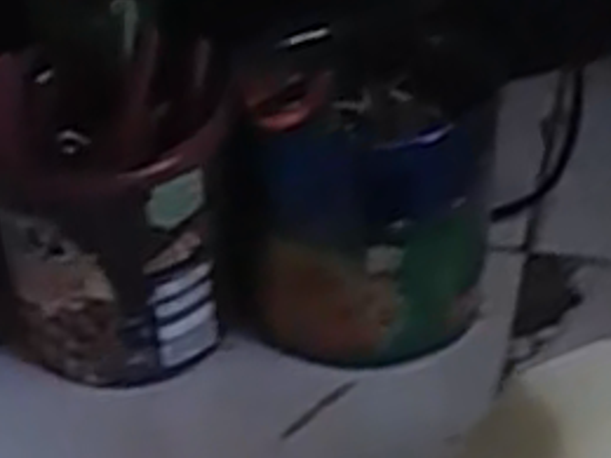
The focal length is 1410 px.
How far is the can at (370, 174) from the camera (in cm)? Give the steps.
Endpoints: (370, 22), (368, 366)
Physical size ≈ 20.3 cm
Size in the image = √((370 − 368)² + (366 − 22)²) = 344 px
Distance from the camera = focal length × physical size / size in the image = 1410 × 20.3 / 344 = 83.2 cm
